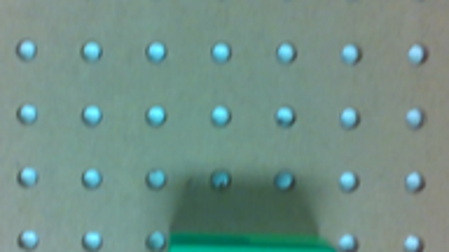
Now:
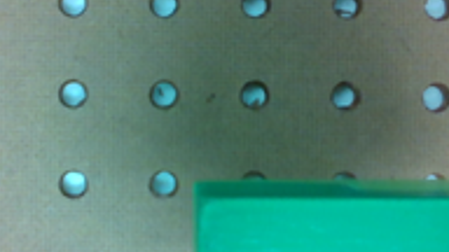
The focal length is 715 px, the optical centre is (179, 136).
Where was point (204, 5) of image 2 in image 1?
[184, 117]
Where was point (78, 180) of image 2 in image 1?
[95, 240]
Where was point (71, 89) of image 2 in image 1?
[90, 175]
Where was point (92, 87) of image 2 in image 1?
[105, 174]
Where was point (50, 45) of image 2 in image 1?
[75, 145]
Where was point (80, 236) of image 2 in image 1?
out of view
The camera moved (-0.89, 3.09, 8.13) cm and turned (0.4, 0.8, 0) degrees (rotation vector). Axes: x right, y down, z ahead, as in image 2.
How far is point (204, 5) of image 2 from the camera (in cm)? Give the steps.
Match in image 1: (184, 117)
Lens distortion: small
With the camera's turn undone = (184, 117) rotated by (-0.4, -0.8, 0) degrees = (174, 122)
Parallax in y = 122 - 5 = 117 px
Pixels from centre = 122 - 136 = -14 px
Depth = (focal length * move down - pixels from centre * move ahead) / parallax = (715 * 3.09 - (-14) * 8.13) / 117 = (2209.35 - (-113.82)) / 117 = 2323.17 / 117 = 19.9 cm
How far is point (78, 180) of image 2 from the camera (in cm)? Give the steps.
Match in image 1: (95, 240)
Lens distortion: small
With the camera's turn undone = (95, 240) rotated by (-0.4, -0.8, 0) degrees = (85, 245)
Parallax in y = 245 - 180 = 65 px
Pixels from centre = 245 - 136 = 109 px
Depth = (focal length * move down - pixels from centre * move ahead) / parallax = (715 * 3.09 - 109 * 8.13) / 65 = (2209.35 - 886.17) / 65 = 1323.18 / 65 = 20.4 cm
